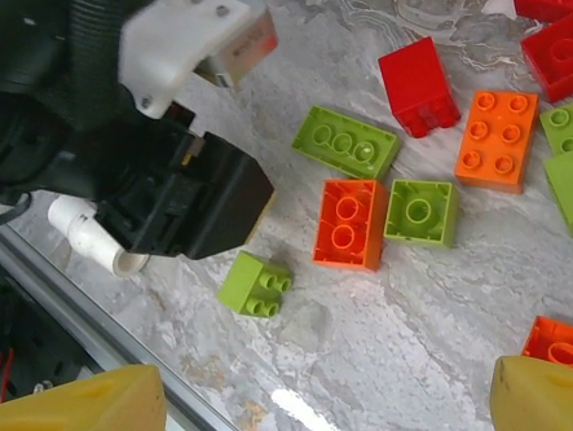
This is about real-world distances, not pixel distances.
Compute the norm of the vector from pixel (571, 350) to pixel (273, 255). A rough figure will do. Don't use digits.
Seventeen centimetres
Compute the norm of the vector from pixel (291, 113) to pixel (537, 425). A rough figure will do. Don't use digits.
Twenty-nine centimetres
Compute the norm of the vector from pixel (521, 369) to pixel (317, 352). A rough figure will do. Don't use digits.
Twenty-one centimetres
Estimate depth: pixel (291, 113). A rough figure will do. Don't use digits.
Thirty-four centimetres
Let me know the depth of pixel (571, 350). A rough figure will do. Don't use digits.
Twenty-one centimetres
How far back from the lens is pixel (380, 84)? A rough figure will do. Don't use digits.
Thirty-one centimetres
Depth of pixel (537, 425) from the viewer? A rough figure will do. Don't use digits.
Seven centimetres
